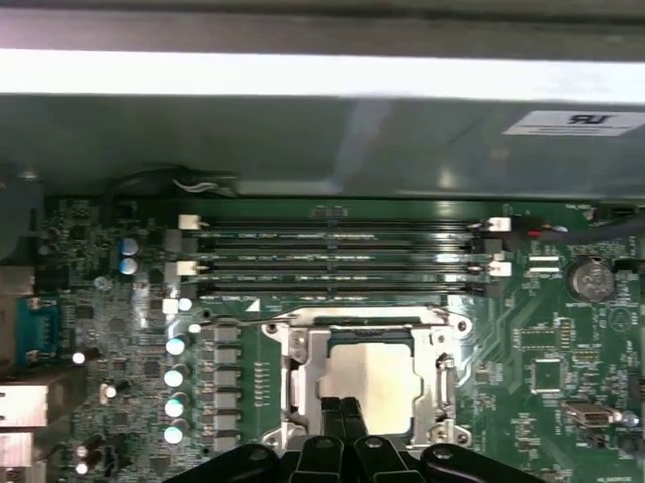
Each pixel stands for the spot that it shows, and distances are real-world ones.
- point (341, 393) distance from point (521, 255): 11.4cm.
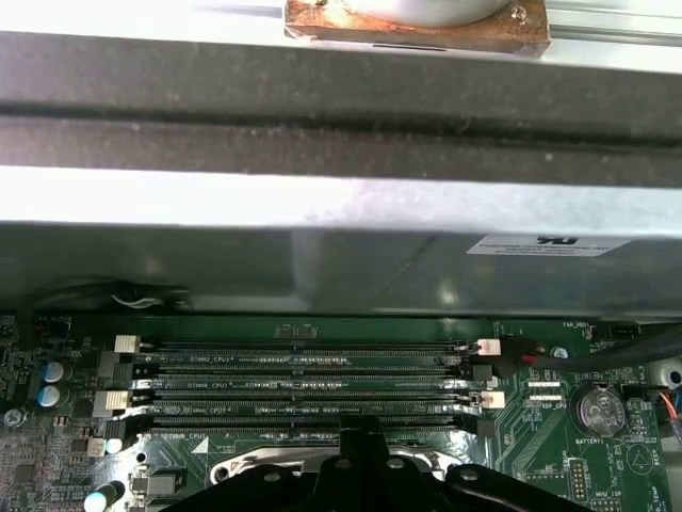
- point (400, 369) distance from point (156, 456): 10.5cm.
